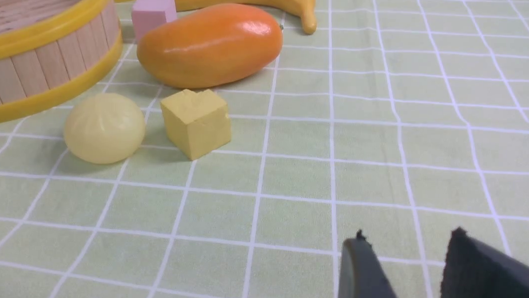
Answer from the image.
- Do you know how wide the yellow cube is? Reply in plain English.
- Close to 4.9 cm.
